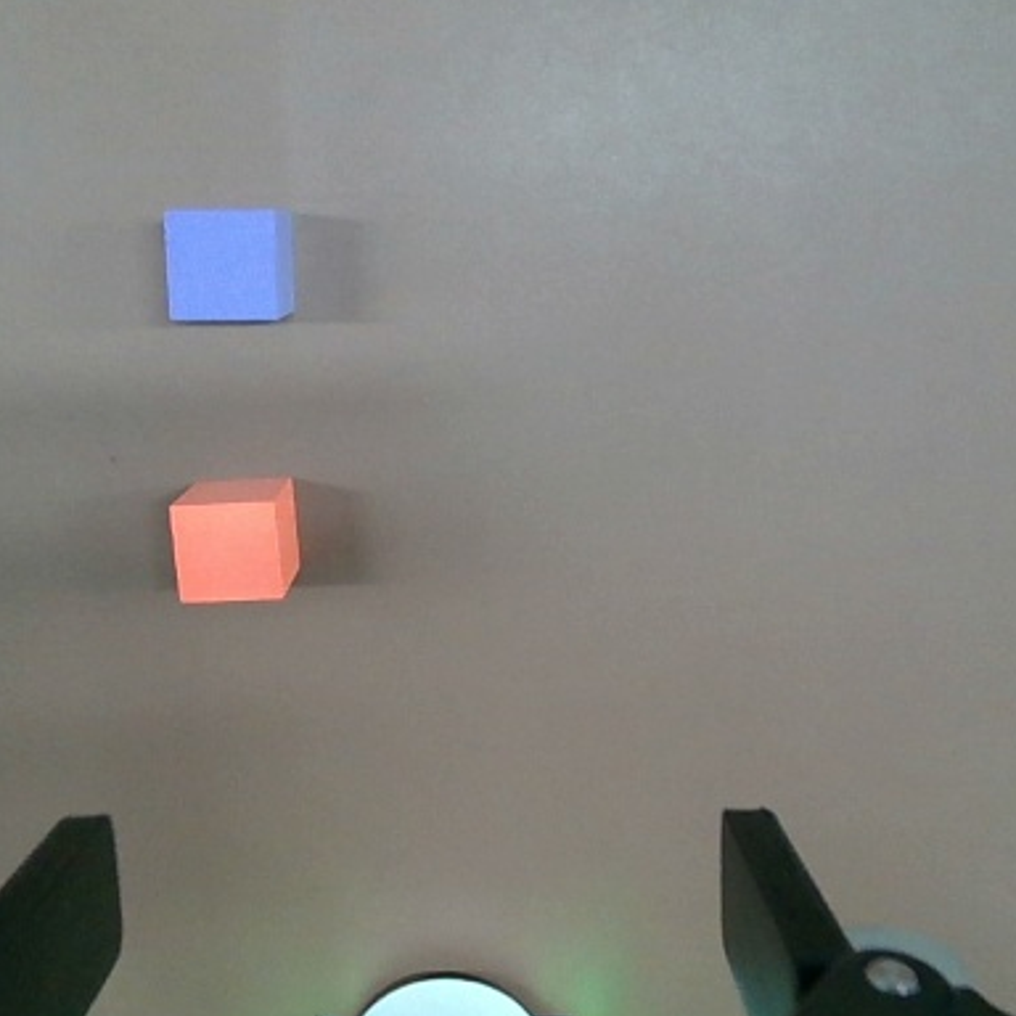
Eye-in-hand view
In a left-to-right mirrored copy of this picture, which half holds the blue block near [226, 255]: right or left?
right
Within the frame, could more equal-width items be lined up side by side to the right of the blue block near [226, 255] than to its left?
yes
